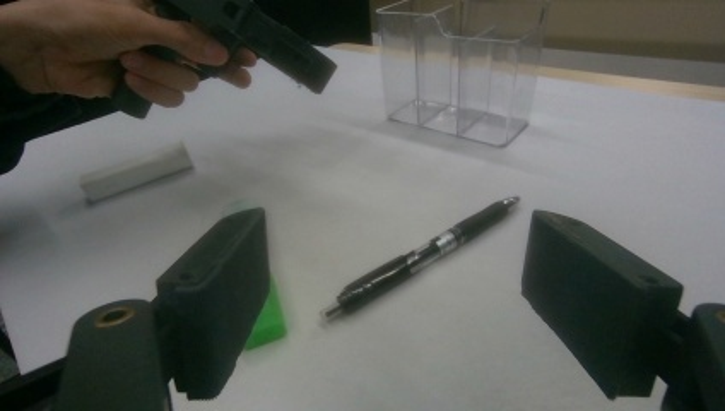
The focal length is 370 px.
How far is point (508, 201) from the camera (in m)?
0.24
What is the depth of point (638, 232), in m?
0.22
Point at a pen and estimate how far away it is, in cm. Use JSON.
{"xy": [361, 291], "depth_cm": 19.7}
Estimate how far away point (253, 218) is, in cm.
8.9
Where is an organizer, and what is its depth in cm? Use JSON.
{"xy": [459, 47], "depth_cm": 28.5}
